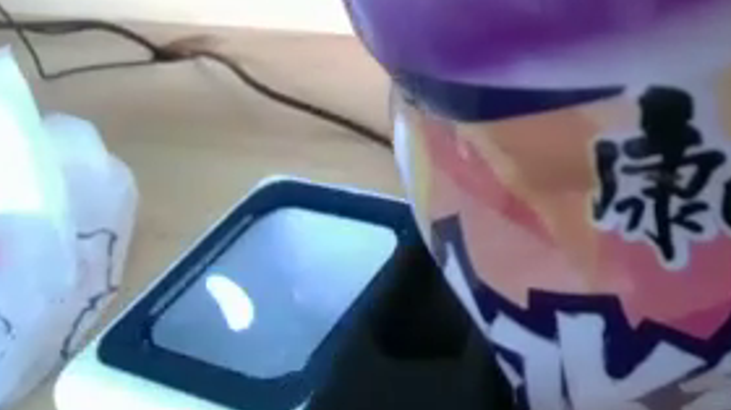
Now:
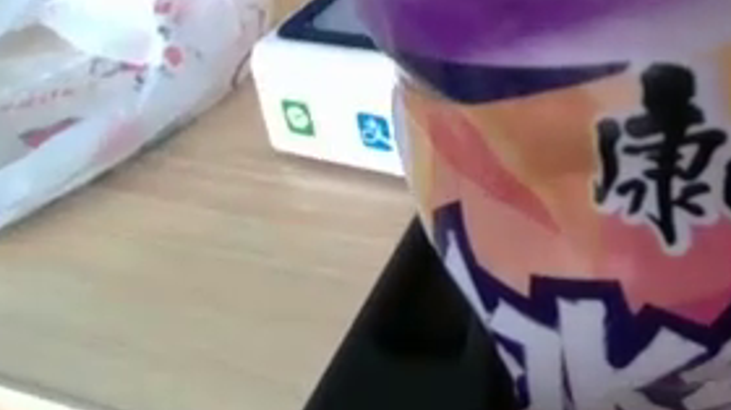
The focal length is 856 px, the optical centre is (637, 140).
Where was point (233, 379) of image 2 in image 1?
out of view
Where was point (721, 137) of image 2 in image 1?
moved
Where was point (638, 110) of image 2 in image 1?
moved
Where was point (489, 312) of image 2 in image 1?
on the gripper
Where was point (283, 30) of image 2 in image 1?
[107, 341]
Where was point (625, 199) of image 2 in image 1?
moved
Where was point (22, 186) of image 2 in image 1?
out of view
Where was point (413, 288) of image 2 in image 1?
on the gripper
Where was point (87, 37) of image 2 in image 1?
out of view
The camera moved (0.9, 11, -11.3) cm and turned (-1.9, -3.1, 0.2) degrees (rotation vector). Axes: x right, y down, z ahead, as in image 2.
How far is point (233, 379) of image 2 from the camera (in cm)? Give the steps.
Match in image 1: out of view, so can't triangulate
Estimated depth ≈ 30.1 cm
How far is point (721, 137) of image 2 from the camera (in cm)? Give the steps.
Match in image 1: it moved, so can't triangulate
Estimated depth ≈ 6.1 cm
